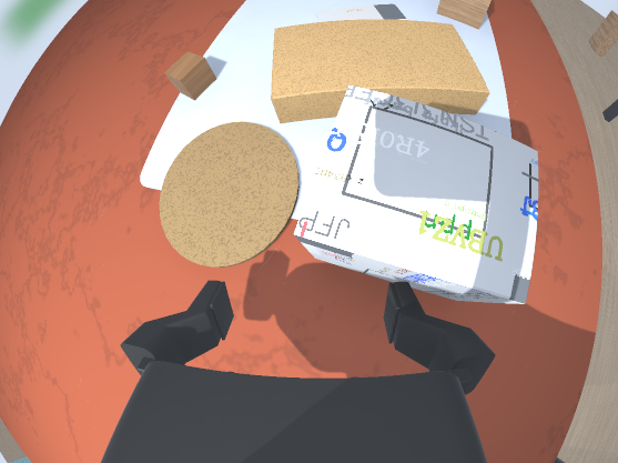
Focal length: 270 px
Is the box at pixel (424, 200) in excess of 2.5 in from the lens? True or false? True.
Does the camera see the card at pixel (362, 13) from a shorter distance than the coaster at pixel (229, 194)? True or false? False.
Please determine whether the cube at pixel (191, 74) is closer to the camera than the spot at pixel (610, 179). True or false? True.
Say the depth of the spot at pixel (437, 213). It's 3.3 in away.
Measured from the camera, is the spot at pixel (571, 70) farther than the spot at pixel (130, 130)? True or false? True.
